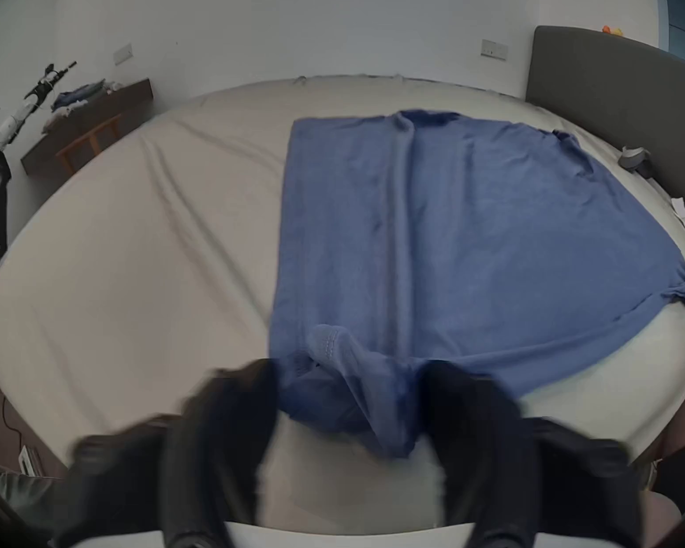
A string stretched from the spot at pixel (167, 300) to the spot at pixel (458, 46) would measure 1.54 metres.
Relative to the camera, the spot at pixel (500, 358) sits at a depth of 0.14 metres.
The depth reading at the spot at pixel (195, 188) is 0.27 metres.
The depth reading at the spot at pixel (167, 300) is 0.16 metres.
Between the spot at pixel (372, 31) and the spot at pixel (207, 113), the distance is 0.90 metres.
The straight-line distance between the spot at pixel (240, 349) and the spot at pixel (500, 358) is 0.16 metres.
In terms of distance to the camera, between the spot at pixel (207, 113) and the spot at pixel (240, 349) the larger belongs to the spot at pixel (207, 113).
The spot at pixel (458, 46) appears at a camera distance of 0.83 metres.
